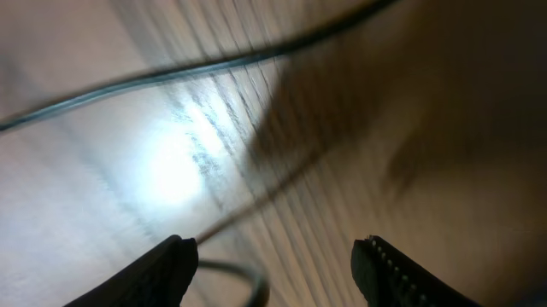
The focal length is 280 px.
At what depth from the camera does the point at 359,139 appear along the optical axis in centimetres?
11.0

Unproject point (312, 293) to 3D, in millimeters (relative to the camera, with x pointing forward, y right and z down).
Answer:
(148, 20, 75)

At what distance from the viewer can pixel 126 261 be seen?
0.496ft

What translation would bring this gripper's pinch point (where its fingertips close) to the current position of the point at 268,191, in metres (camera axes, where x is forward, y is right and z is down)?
(0.029, -0.002, -0.017)

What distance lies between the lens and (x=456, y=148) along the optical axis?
0.107 metres

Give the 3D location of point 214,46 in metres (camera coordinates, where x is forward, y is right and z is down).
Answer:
(0.101, -0.022, -0.039)

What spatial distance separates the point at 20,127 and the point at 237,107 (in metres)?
0.100

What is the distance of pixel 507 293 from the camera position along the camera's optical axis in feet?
0.442

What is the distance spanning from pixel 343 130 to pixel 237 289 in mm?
106

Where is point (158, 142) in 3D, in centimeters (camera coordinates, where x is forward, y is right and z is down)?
(11.9, -5.0, -0.5)

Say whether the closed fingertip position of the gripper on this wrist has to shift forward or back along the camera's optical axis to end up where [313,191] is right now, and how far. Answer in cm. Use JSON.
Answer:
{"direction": "forward", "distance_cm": 2.6}

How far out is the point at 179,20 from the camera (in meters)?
0.098

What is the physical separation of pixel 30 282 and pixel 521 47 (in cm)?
26.9

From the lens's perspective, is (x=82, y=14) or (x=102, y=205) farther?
(x=102, y=205)

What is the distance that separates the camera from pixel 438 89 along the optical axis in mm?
99

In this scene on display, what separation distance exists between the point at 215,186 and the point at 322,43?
75 mm

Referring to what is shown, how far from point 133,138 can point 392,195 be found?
0.114 metres

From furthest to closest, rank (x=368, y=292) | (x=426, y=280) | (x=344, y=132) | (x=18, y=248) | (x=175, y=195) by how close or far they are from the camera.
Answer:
(x=18, y=248) > (x=175, y=195) > (x=344, y=132) > (x=368, y=292) > (x=426, y=280)

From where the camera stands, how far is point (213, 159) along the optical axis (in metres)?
0.120

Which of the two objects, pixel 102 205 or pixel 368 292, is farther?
pixel 102 205

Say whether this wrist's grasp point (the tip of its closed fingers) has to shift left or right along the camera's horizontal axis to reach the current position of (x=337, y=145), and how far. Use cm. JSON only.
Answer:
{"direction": "right", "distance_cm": 2.6}

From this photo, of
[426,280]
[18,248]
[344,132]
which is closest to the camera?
[426,280]

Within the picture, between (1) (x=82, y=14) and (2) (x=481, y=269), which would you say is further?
(2) (x=481, y=269)

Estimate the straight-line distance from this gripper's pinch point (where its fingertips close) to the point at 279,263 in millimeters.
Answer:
51

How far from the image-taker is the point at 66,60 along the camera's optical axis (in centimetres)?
10.8

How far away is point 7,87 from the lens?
115mm

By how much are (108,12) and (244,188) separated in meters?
0.086
